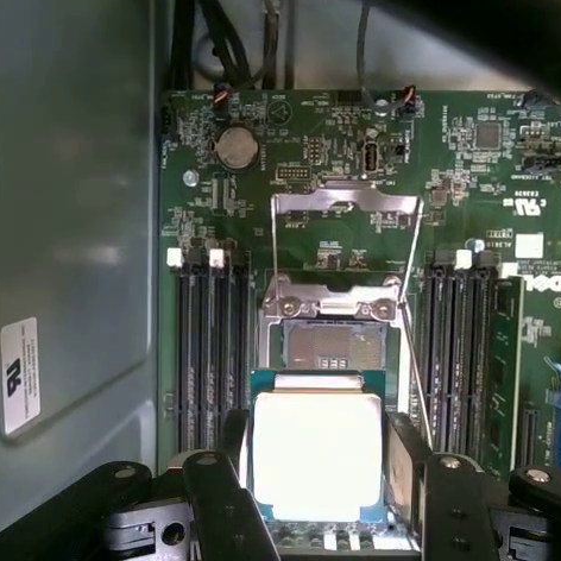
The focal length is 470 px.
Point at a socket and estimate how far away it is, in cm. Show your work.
Position in the image: (328, 347)
Edge pixels: (283, 344), (385, 346)
Span in the image = √((385 − 283)² + (346 − 344)²) = 102 px
True span ≈ 5.1 cm
Distance = focal length × true span ÷ span in the image = 470 × 5.1 ÷ 102 = 23.5 cm
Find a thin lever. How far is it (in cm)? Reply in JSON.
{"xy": [417, 378], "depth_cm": 23.6}
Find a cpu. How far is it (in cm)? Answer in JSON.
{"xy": [316, 452], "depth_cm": 15.1}
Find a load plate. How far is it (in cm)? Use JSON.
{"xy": [347, 201], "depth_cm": 21.9}
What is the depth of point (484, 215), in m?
0.23
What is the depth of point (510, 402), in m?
0.21
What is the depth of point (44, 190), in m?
0.14
